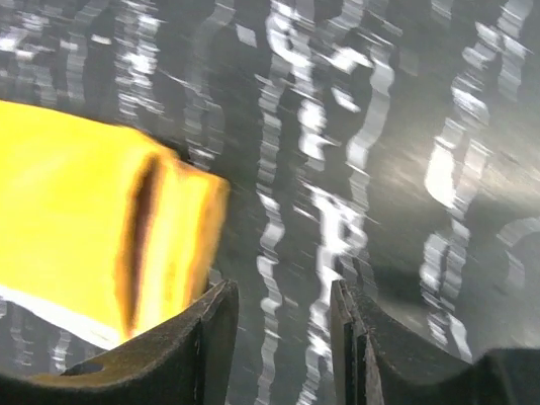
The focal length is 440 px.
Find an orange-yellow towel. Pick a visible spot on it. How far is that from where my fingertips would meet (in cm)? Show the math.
Where the fingertips would meet: at (282, 289), depth ≈ 14.9 cm
Orange-yellow towel: at (58, 216), depth ≈ 27.9 cm
Forward = object depth − fingertip depth = 27.9 − 14.9 = 13.0 cm
Right of the fingertips ≈ -15.1 cm
Down from the fingertips ≈ -3.1 cm
Total distance = √(forward² + right² + down²) = √(13.0² + (-15.1)² + (-3.1)²) = 20.2 cm
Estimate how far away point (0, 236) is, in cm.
29.3
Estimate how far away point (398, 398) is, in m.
0.055
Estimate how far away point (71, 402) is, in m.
0.044
